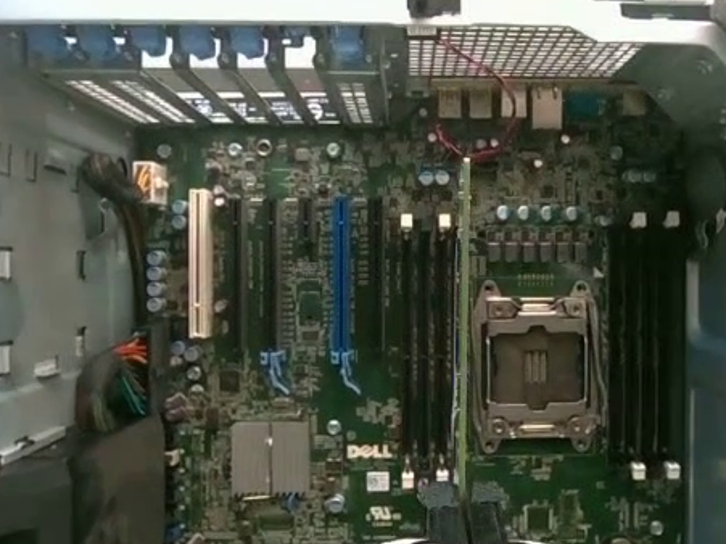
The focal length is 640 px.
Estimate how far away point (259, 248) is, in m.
0.38
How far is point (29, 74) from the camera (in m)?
0.27
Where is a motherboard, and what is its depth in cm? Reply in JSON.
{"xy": [403, 316], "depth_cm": 37.8}
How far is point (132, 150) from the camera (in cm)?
37.1
